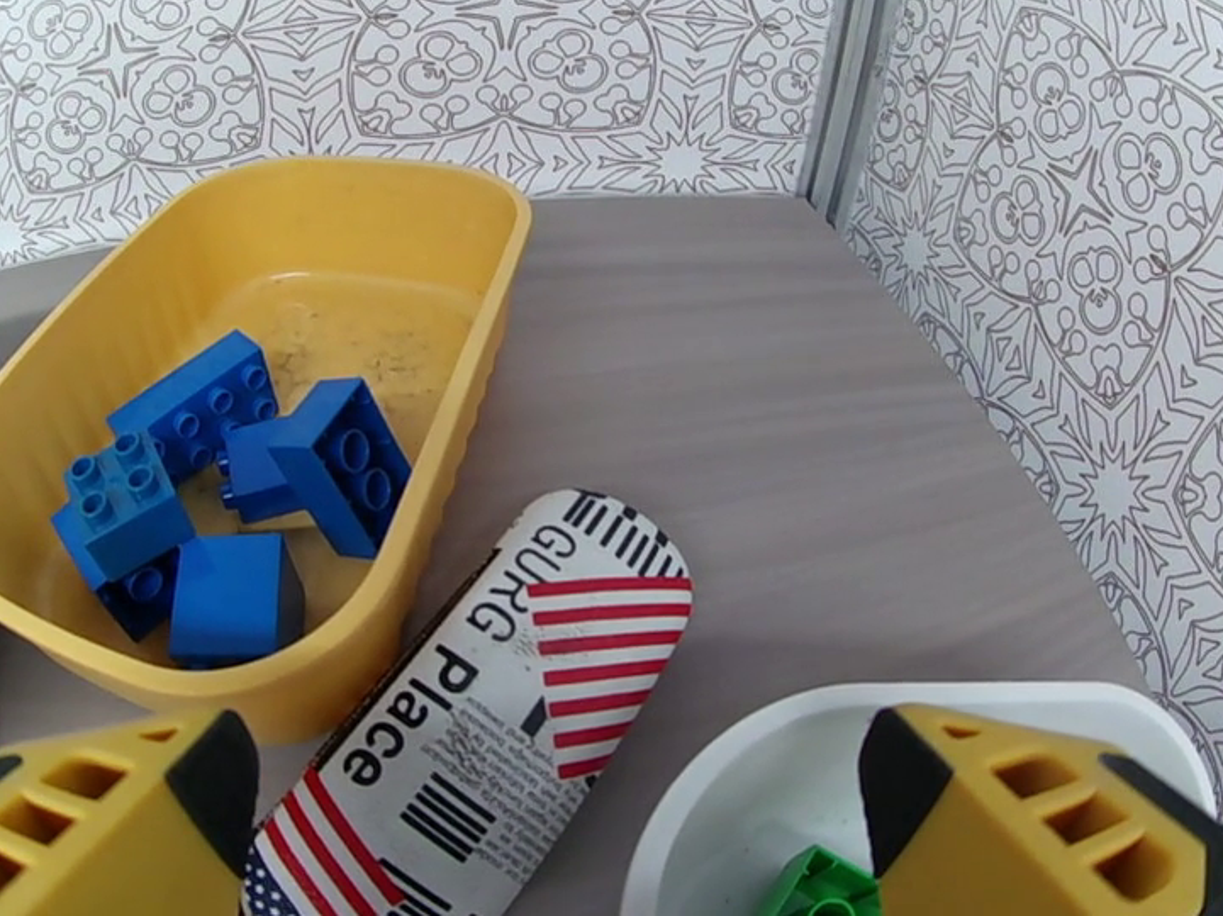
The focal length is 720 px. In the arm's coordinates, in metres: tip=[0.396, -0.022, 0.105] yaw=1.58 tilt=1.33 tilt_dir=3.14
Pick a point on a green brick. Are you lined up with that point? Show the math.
Green brick: pixel (823, 886)
Going straight down, the gripper lands at: (568, 883)
Error right in the picture ~ 0.064 m
Error up in the picture ~ -0.010 m
Picture right, in the arm's axes = (cos(yaw), sin(yaw)) = (cos(1.58), sin(1.58)) = (-0.009, 1.000)
Picture up, in the arm's axes = (-sin(yaw), cos(yaw)) = (-1.000, -0.009)
Move = error right * picture right + error up * picture up = 0.064 * (-0.009, 1.000) + (-0.010) * (-1.000, -0.009) = (0.009, 0.064) m
Target = tip + move = (0.396, -0.022) + (0.009, 0.064) = (0.405, 0.042) m
Distance to move = sqrt(0.009**2 + 0.064**2) = 0.065 m
Lined up (within 0.02 m)? 0.065 >= 0.02, so no
